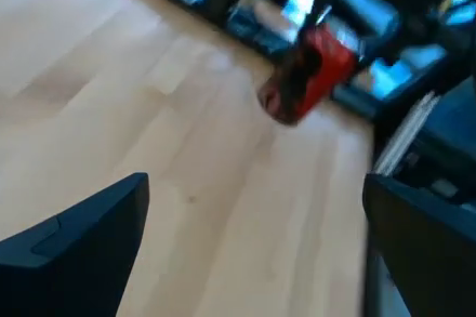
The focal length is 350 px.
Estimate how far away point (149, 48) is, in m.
0.521
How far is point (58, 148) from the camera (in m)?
0.379
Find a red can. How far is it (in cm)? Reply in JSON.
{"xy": [319, 64], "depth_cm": 38.3}
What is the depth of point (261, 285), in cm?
38.6
